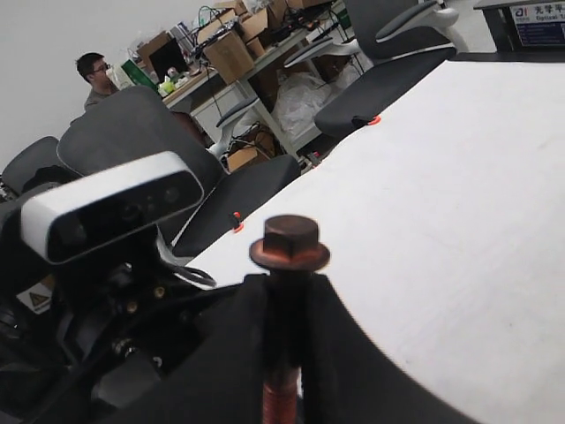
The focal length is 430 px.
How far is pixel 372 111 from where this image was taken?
1.531 m

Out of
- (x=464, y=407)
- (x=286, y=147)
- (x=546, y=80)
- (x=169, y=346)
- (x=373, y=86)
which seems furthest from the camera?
(x=286, y=147)

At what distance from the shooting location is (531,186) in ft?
1.358

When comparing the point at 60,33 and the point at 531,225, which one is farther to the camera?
the point at 60,33

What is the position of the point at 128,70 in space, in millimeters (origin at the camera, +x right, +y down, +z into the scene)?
(-1224, -942, 3327)

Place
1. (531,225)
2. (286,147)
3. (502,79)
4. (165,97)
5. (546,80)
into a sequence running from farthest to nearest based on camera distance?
(165,97), (286,147), (502,79), (546,80), (531,225)

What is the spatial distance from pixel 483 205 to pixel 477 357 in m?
0.168

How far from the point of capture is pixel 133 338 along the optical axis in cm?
17.5

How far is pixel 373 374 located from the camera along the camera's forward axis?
72 mm

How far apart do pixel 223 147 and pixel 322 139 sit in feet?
2.587

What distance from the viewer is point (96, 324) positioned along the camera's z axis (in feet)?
0.610

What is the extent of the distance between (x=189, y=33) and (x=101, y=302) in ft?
11.577

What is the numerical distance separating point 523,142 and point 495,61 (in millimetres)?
236

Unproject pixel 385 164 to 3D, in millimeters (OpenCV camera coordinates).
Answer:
(134, -40, 599)

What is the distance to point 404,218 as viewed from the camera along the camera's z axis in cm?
48.6

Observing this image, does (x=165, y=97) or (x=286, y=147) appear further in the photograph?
(x=165, y=97)

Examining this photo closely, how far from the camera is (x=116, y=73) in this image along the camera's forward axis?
10.859 ft

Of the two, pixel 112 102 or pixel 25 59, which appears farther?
pixel 25 59

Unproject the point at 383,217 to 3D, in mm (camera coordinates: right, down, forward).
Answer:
(112, 28, 508)

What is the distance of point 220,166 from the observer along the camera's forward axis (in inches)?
77.51

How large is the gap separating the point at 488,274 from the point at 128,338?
302 millimetres

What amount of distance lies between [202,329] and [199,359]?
0.346 feet

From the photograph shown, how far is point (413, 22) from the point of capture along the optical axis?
134.3 centimetres
